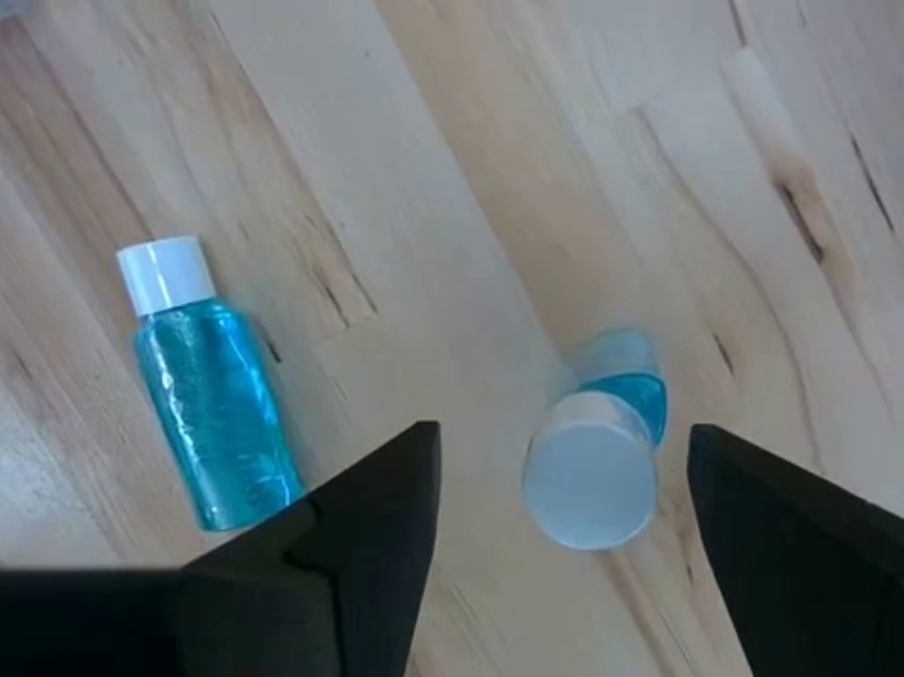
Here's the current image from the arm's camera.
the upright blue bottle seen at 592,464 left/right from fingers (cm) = right 0.4
